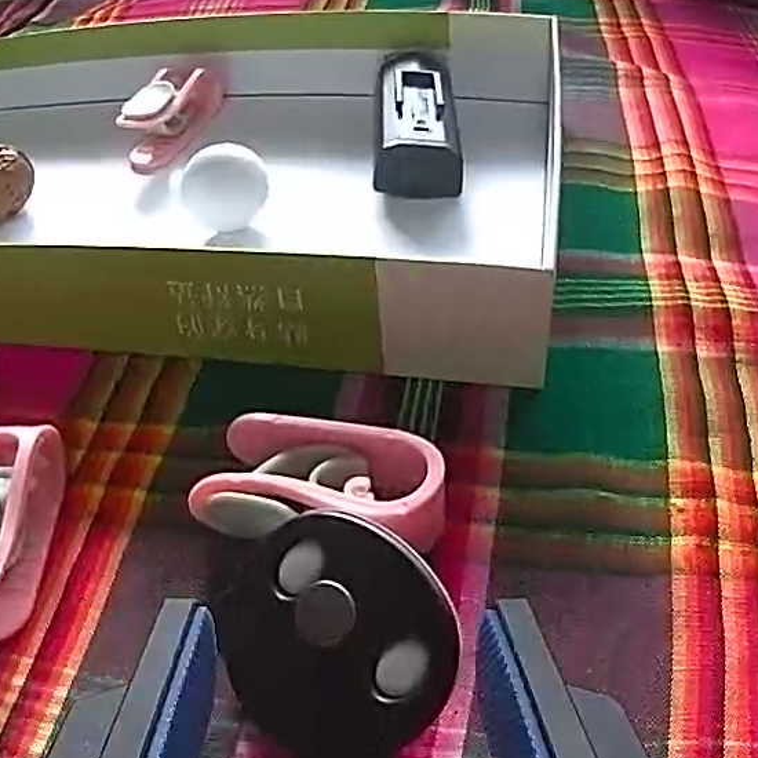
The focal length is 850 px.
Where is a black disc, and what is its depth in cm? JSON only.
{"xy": [339, 634], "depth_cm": 13.2}
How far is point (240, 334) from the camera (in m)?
0.20
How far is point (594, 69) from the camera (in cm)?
30.5
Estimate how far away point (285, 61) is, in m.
0.30
